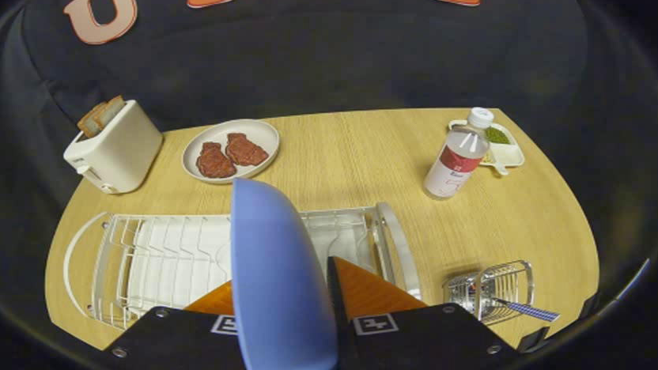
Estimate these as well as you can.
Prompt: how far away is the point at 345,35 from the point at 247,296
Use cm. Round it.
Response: About 55 centimetres.

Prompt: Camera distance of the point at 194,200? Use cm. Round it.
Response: Around 41 centimetres.

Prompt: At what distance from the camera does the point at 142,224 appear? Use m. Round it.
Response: I'd say 0.36 metres.

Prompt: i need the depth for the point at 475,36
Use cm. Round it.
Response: About 44 centimetres.

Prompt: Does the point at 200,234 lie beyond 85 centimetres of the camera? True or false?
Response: false

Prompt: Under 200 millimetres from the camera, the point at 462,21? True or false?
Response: false

